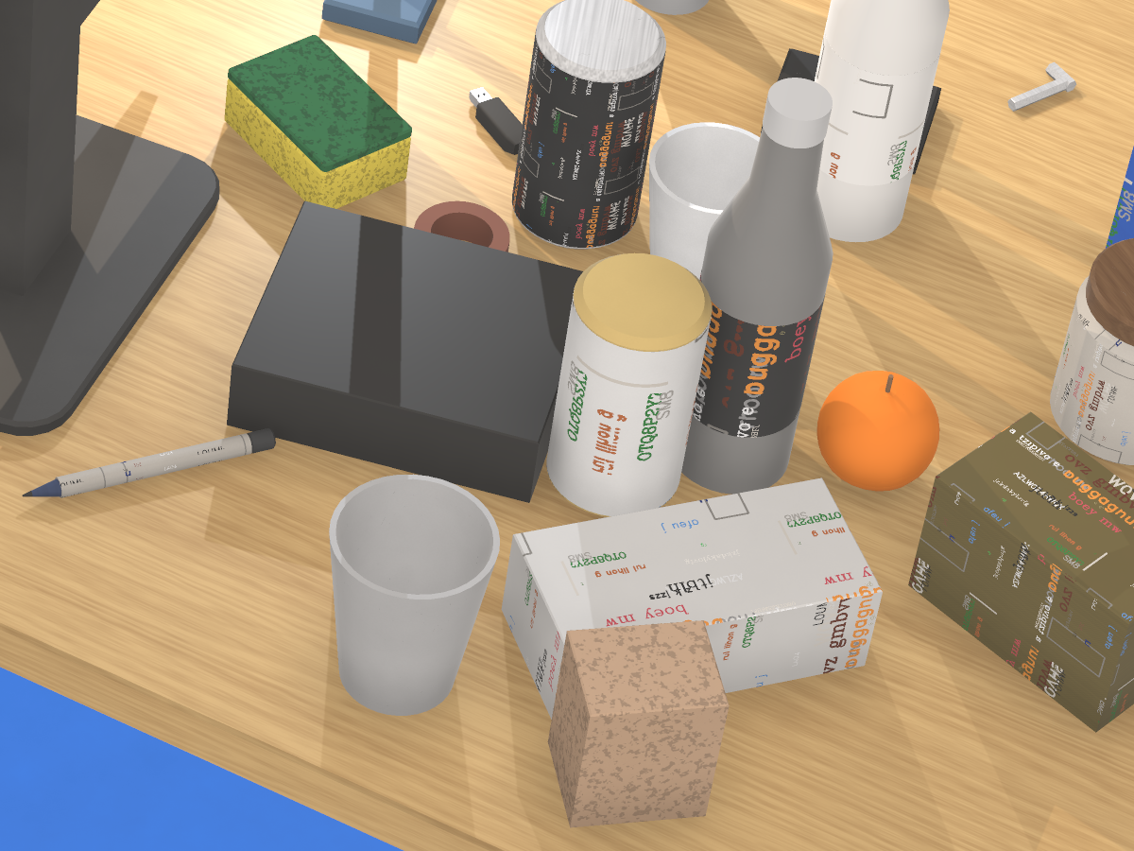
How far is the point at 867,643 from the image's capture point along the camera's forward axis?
2.056 meters

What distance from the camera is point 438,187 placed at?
2272mm

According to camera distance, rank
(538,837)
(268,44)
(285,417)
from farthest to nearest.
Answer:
(268,44) → (285,417) → (538,837)

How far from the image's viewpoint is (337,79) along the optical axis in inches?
89.27

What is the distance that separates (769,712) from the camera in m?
2.041

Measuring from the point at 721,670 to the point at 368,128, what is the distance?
1.257 ft

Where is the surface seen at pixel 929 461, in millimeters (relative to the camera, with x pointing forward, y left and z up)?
(2135, -178, -18)

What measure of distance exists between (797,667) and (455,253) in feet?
0.942

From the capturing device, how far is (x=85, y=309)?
2164mm

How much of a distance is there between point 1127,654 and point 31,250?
1.885 feet

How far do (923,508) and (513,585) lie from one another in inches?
9.04

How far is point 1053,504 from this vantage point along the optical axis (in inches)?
80.69

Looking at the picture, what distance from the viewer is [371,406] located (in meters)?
2.099

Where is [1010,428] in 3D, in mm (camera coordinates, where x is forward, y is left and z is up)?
(2082, -212, -2)

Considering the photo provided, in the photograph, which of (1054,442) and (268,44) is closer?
(1054,442)

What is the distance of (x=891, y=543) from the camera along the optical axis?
2.128 m

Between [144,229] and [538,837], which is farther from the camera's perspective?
[144,229]
